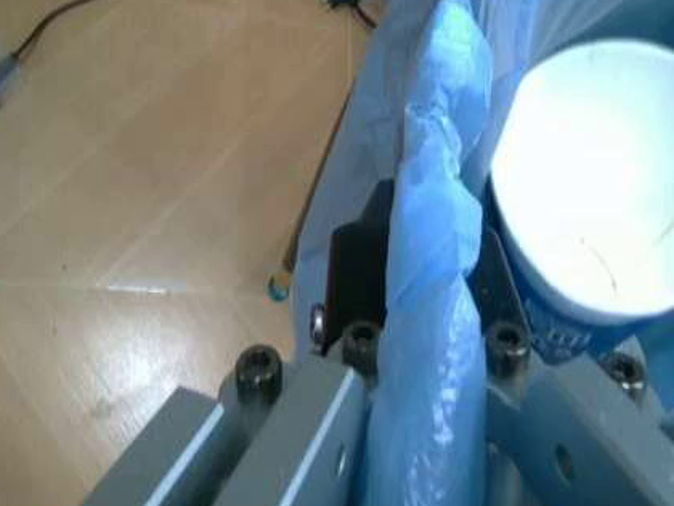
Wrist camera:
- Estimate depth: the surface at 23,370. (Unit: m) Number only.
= 0.777
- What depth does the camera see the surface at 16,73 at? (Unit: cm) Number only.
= 85.0
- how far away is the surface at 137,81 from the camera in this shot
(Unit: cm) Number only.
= 88.7
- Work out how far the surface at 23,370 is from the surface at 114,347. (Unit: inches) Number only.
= 4.8
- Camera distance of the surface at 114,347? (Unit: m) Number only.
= 0.806
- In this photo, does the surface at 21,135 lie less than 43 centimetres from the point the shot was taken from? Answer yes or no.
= no
